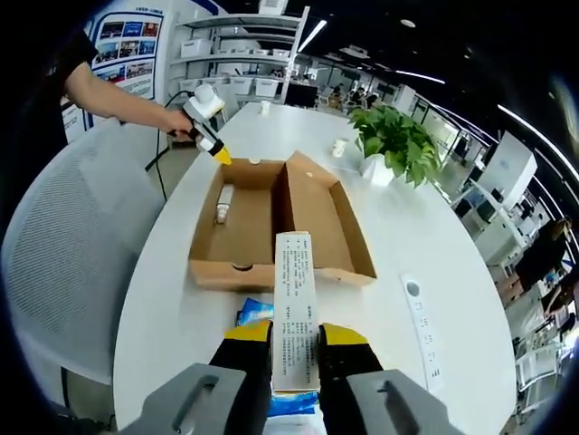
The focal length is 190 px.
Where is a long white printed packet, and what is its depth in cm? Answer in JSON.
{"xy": [296, 308], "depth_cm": 11.6}
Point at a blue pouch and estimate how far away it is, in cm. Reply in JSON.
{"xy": [256, 313], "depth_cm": 24.5}
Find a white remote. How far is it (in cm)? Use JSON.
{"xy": [422, 328], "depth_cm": 31.3}
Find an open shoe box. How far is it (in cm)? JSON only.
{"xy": [270, 221], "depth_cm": 42.0}
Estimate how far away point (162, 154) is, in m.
1.851
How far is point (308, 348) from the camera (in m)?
0.099
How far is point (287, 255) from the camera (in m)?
0.138
